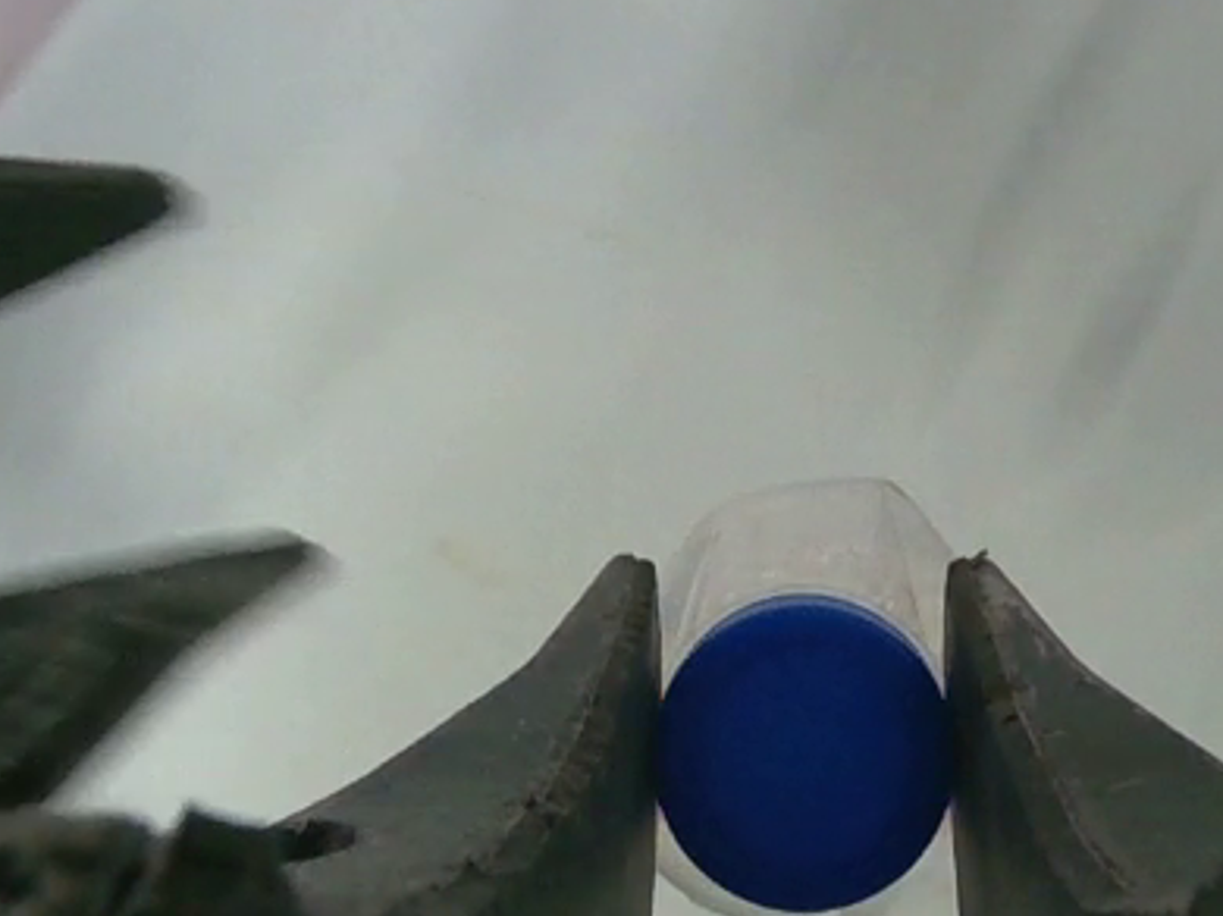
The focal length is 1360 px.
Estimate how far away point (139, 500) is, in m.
0.576
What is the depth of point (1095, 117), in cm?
52.3
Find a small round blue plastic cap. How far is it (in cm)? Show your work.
Location: (807, 716)
Opposite edges: (805, 597), (805, 911)
Span in the image = 911 − 597 = 314 px
True span ≈ 2.9 cm
Distance from the camera = focal length × true span / span in the image = 1360 × 2.9 / 314 = 12.6 cm
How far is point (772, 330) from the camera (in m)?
0.525
